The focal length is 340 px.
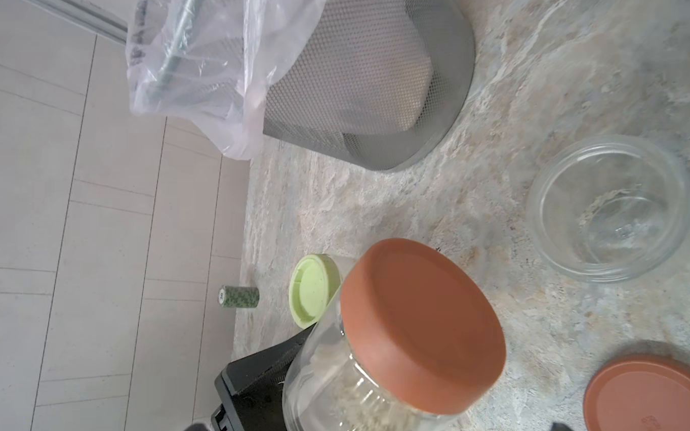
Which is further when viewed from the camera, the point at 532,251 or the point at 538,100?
the point at 538,100

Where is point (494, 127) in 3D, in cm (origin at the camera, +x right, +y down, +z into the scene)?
(16.1, -8.6, 36.0)

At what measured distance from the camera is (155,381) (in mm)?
716

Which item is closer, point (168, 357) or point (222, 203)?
point (168, 357)

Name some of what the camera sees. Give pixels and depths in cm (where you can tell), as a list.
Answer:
- open jar (610, 216): 26.3 cm
- rust-red lid (421, 327)

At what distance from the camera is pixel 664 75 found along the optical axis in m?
0.254

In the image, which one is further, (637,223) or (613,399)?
(637,223)

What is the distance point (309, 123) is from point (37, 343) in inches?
25.19

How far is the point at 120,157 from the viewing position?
729 millimetres

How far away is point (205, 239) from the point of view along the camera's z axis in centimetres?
81.0

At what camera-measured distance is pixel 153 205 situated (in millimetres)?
755

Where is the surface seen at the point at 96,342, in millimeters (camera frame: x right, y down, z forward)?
(-467, 227, 670)

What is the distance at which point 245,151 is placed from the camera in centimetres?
32.4

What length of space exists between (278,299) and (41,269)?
1.352 feet

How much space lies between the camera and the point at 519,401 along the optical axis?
289 millimetres

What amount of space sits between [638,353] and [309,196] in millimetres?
495

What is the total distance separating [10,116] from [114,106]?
0.149m

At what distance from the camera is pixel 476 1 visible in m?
0.408
